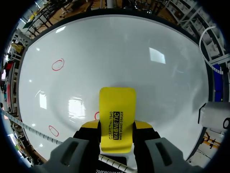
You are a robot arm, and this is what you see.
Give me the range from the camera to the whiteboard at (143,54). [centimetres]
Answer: It's roughly 12.9 cm from the lens.
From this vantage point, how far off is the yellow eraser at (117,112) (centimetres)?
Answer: 9.0 cm, roughly.
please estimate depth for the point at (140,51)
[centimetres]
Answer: 12.9 cm.
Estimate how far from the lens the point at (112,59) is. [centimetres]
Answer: That's 12.8 cm.
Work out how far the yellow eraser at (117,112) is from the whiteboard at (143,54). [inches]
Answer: Around 4.5 in.
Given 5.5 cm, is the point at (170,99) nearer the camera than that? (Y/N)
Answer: N
